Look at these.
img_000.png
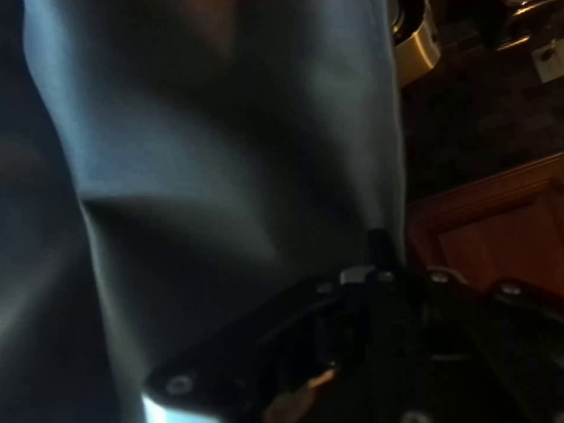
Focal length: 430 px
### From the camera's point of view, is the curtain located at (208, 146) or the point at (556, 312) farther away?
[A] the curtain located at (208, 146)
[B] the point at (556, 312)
[A] the curtain located at (208, 146)

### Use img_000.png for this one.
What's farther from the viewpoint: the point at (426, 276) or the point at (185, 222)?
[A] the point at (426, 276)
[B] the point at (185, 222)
[B] the point at (185, 222)

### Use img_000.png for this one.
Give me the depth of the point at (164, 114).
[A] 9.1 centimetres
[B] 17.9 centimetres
[B] 17.9 centimetres

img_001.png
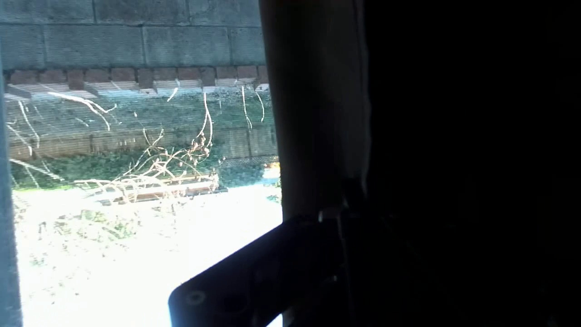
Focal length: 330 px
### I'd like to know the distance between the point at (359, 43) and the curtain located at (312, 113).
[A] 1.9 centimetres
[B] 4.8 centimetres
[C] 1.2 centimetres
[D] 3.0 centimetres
[B] 4.8 centimetres

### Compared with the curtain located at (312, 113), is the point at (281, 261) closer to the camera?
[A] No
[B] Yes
[B] Yes

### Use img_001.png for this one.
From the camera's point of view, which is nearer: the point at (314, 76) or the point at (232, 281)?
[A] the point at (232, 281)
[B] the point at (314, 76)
[A] the point at (232, 281)

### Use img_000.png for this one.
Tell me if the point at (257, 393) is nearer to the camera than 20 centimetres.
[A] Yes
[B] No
[A] Yes

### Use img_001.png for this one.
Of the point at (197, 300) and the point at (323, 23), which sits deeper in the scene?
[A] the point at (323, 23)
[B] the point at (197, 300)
[A] the point at (323, 23)

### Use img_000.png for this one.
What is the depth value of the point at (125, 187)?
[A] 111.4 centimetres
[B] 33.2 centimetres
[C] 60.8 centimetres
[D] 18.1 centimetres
[D] 18.1 centimetres

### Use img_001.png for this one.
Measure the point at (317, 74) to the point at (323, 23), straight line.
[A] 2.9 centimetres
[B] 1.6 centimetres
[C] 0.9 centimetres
[A] 2.9 centimetres

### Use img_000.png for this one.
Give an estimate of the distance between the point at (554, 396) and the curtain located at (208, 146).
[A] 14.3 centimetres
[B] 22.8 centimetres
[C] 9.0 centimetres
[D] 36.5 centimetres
[A] 14.3 centimetres

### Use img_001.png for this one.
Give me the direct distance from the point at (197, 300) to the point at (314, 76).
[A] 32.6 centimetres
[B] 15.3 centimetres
[B] 15.3 centimetres

